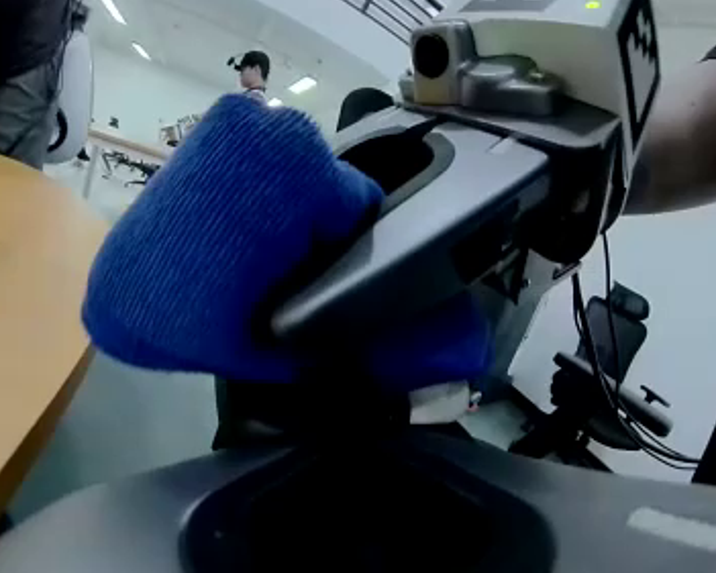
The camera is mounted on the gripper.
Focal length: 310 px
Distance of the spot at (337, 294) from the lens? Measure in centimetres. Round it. ~9 centimetres
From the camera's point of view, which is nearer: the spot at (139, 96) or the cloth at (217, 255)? the cloth at (217, 255)
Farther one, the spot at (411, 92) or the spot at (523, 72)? the spot at (411, 92)
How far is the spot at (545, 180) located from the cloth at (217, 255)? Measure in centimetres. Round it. ~11 centimetres
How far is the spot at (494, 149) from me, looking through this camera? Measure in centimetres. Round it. ~10 centimetres
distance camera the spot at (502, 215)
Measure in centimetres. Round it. ~10 centimetres
